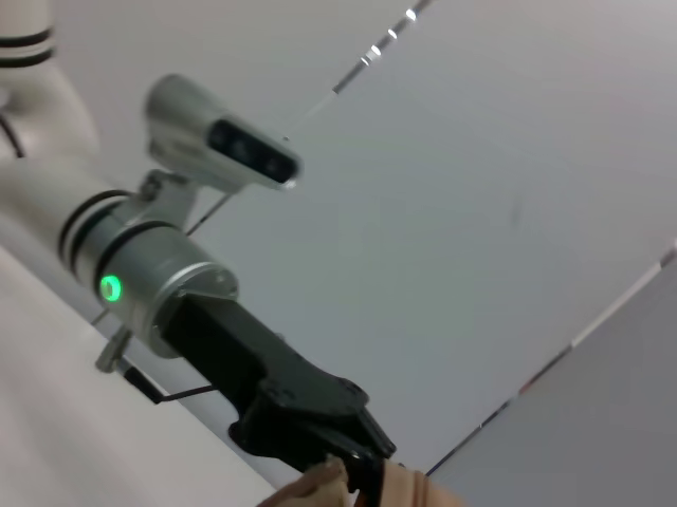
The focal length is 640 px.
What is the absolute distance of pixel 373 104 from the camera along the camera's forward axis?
698 mm

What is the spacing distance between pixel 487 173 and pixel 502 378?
24.8cm

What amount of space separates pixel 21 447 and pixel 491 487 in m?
0.452

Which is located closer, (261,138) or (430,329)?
(261,138)

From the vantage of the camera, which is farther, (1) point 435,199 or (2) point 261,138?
(1) point 435,199

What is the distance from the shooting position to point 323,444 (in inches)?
10.79

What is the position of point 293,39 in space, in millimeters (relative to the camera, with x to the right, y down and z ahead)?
(-55, -228, 678)

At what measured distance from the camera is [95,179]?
1.247 ft

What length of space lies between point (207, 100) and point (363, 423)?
0.596ft

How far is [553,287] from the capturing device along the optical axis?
2.470 feet

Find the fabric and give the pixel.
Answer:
(318, 489)

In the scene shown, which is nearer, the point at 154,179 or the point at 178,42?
the point at 154,179

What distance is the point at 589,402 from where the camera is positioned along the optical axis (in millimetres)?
669

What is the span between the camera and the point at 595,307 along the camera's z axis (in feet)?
2.495

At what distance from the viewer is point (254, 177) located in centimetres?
36.7

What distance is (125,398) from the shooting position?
0.619 meters

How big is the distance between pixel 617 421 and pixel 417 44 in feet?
1.422

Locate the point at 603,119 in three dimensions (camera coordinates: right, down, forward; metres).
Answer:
(0.286, -0.150, 0.717)
